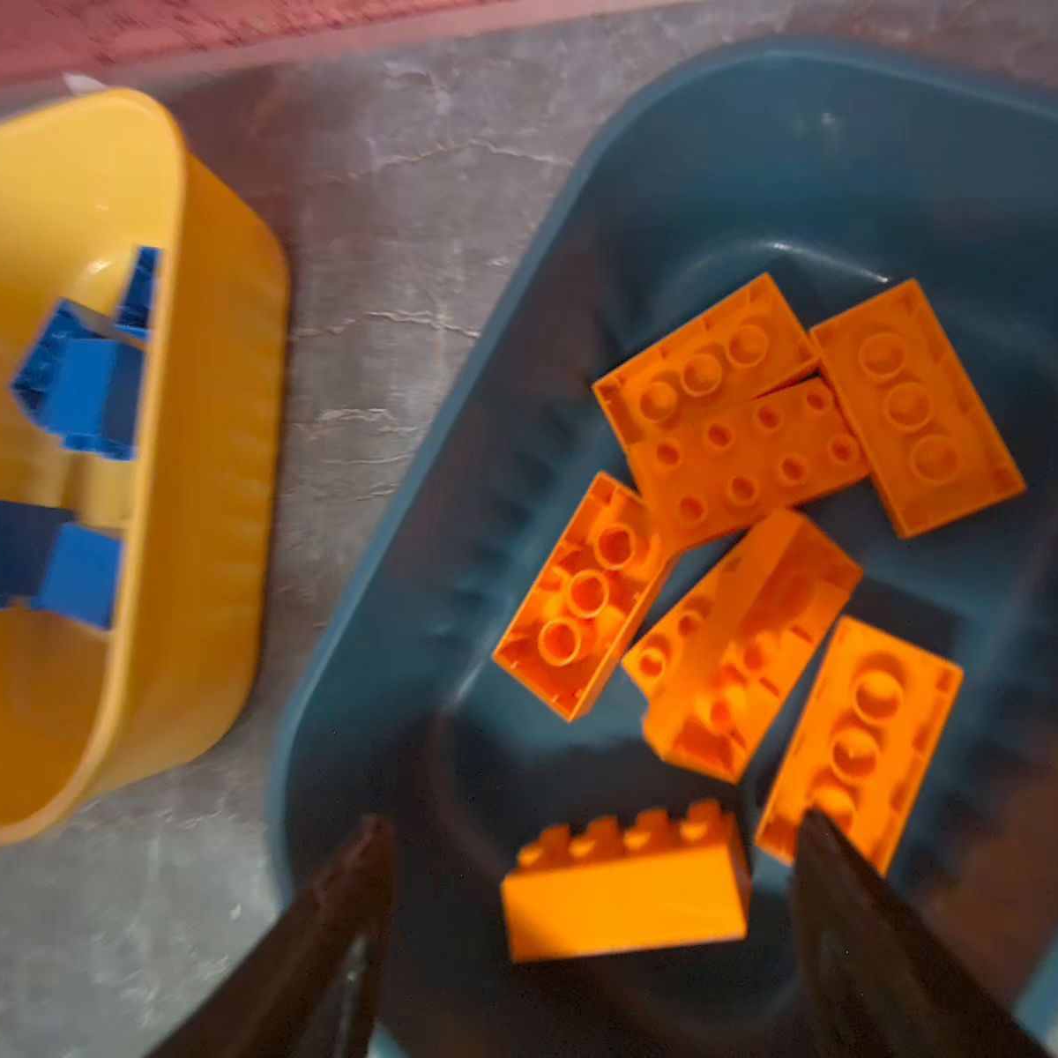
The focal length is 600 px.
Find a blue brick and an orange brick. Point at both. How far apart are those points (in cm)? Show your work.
Blue brick: pixel (10, 531), depth ≈ 25.7 cm
Orange brick: pixel (944, 468), depth ≈ 16.6 cm
Gap in the image plane ≈ 34.9 cm
Depth gap = 25.7 - 16.6 = 9.1 cm
Straight-line distance = √(gap in the image plane² + depth gap²) = √(34.9² + 9.1²) = 36.1 cm
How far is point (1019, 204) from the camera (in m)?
0.14
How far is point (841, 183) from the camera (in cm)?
16.6
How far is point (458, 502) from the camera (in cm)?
17.1
